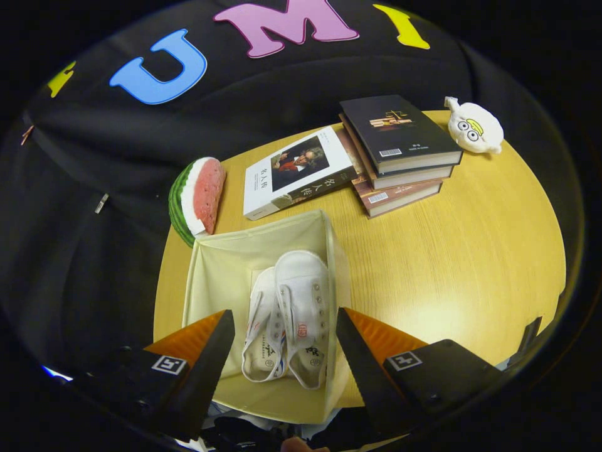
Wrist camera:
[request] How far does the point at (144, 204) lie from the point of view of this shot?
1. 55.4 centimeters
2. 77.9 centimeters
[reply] 2
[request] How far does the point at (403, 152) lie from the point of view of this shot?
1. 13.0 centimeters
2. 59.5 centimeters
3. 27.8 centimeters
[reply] 3
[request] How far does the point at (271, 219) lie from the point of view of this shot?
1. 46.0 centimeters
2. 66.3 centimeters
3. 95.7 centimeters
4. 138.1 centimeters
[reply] 1
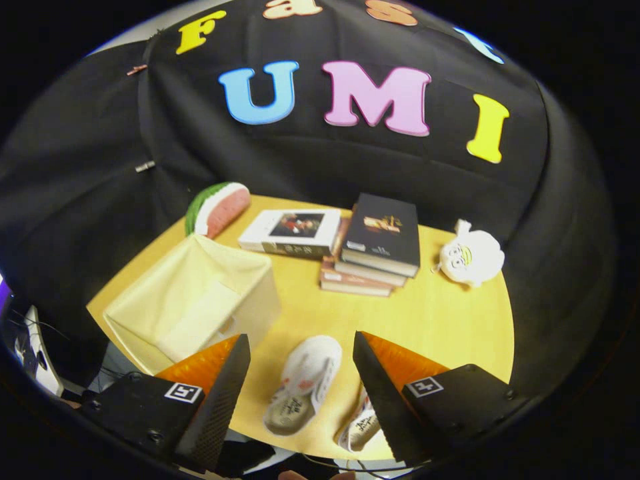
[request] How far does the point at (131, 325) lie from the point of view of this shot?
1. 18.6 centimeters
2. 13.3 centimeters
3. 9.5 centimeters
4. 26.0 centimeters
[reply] 4
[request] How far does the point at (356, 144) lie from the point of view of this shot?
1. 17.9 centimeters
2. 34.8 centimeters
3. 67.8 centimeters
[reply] 3
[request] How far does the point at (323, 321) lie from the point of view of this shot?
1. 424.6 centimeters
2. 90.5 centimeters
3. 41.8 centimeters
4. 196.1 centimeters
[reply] 3
